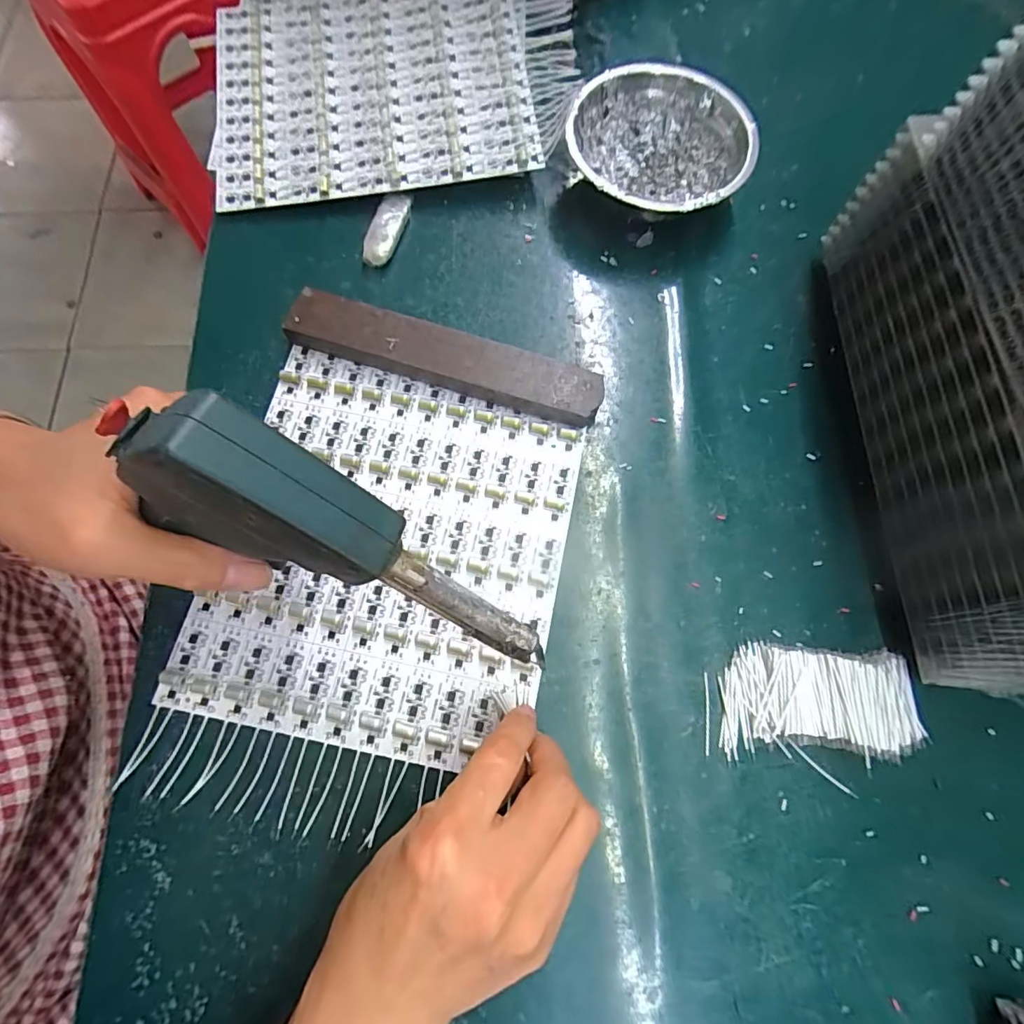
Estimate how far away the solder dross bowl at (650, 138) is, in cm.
35.1
